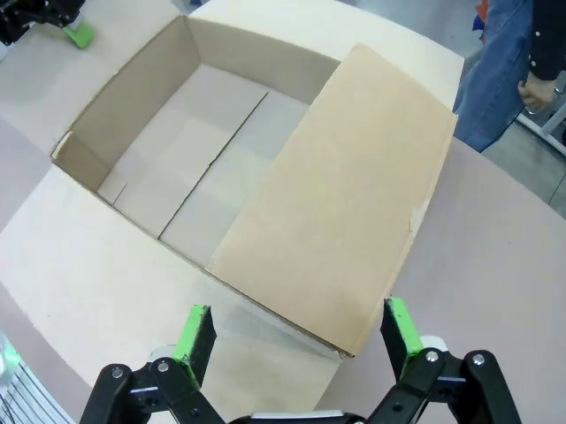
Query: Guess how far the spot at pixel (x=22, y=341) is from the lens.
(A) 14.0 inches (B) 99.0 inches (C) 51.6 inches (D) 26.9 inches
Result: A
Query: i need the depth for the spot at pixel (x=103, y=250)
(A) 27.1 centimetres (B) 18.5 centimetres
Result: A
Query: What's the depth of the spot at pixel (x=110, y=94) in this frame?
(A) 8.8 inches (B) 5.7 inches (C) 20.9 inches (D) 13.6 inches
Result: D
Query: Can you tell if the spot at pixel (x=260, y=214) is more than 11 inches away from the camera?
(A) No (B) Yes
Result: A
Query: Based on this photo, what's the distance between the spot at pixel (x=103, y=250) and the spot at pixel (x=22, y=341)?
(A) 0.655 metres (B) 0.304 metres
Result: B
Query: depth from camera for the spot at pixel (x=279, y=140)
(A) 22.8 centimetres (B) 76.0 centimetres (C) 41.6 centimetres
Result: C
